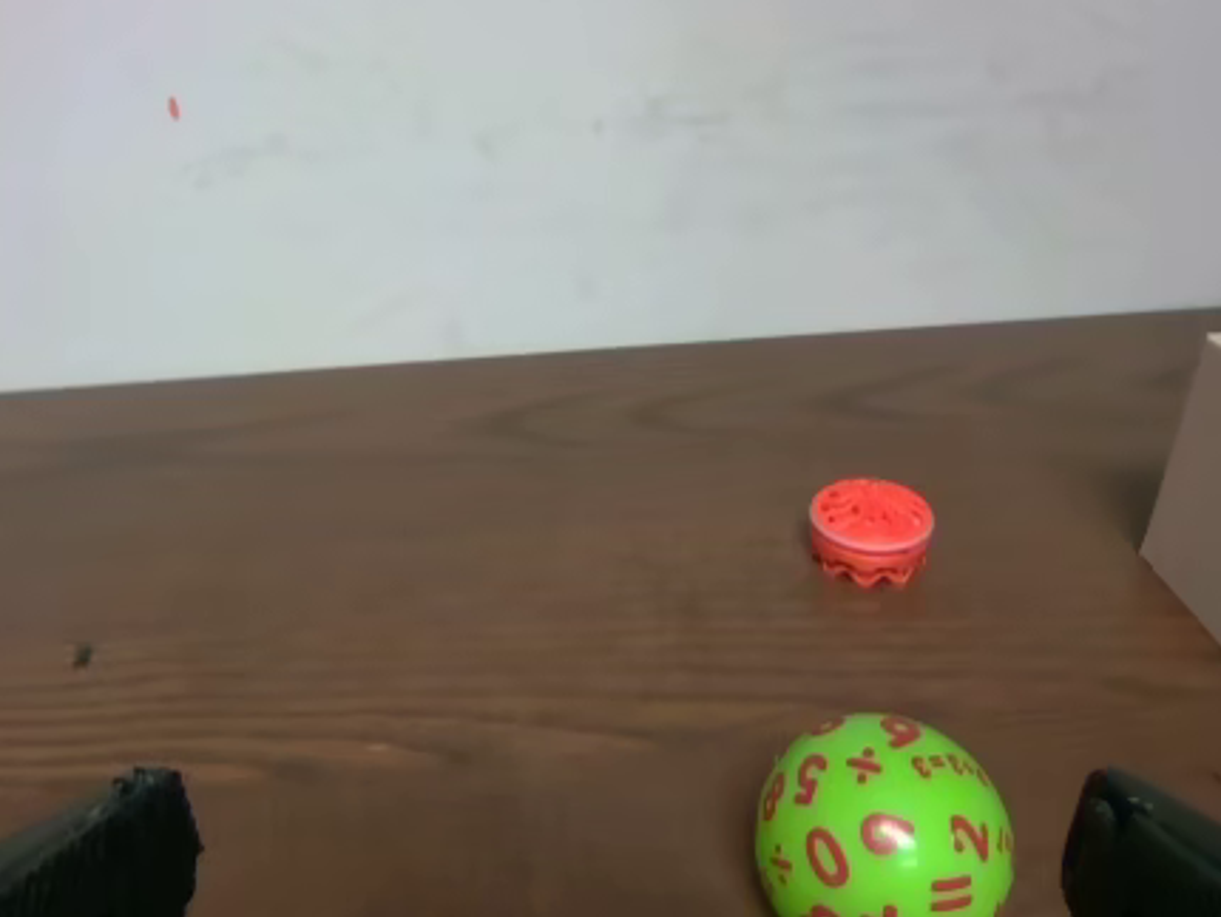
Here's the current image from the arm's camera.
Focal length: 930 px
The estimated width of the orange disc is 4.9 centimeters.
The range from the camera to the orange disc is 39.1 centimeters.
Between the orange disc near column 870, row 515 and the green ball near column 881, row 844, the distance is 19.8 centimeters.
